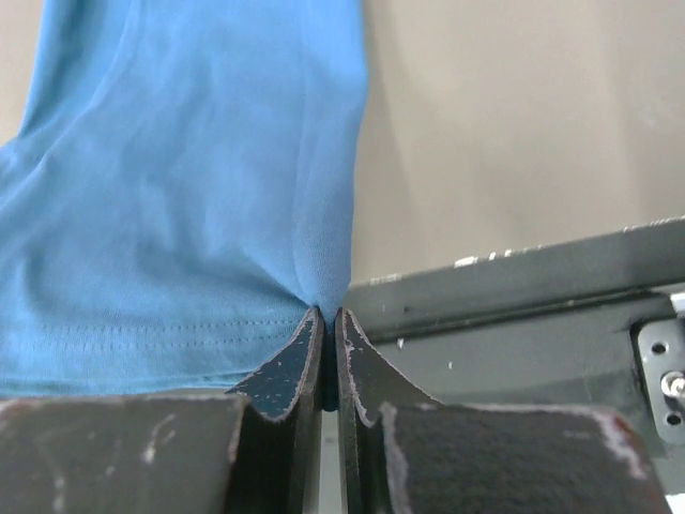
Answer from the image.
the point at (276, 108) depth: 0.25 meters
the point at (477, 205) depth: 0.25 meters
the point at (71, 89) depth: 0.28 meters
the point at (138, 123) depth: 0.26 meters
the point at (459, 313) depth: 0.27 meters
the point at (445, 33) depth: 0.24 meters
